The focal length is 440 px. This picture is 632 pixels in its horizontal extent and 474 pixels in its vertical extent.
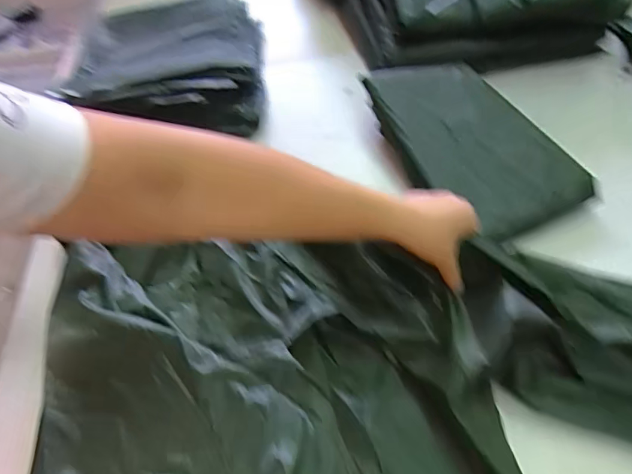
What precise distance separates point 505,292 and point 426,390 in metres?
0.117

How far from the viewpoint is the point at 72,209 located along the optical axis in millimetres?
264

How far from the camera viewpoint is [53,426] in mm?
405

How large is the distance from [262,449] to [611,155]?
618 mm

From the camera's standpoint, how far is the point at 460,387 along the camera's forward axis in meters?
0.375

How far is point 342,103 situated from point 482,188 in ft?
0.955

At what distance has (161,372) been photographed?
0.422 m

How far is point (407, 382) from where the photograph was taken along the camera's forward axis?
1.383ft

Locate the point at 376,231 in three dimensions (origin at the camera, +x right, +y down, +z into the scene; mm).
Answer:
(51, -5, 370)

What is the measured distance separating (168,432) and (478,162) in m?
0.477

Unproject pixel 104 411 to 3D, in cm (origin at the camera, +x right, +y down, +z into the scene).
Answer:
(-19.7, 16.3, 41.0)

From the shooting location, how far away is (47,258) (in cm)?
51.2

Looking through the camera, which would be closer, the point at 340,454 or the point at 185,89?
the point at 340,454

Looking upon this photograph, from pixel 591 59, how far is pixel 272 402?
736mm

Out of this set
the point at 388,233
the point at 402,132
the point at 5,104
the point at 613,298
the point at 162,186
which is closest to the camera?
the point at 5,104

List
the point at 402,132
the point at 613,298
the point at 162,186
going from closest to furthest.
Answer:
the point at 162,186 < the point at 613,298 < the point at 402,132

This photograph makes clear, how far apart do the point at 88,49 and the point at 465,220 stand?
2.493 feet

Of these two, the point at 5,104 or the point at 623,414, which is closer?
the point at 5,104

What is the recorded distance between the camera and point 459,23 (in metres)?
0.681

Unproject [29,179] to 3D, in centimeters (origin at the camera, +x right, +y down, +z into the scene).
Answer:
(-15.0, -3.0, 23.0)

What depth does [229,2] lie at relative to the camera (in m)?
0.805

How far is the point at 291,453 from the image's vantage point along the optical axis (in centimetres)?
37.1

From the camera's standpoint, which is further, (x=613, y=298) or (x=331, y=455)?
(x=613, y=298)
